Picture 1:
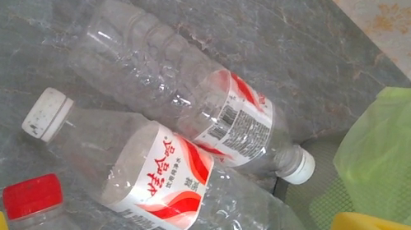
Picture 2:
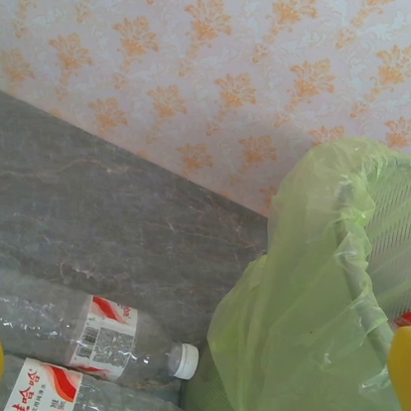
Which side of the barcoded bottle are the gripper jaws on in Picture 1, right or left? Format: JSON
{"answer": "right"}
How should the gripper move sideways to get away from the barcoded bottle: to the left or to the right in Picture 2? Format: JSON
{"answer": "right"}
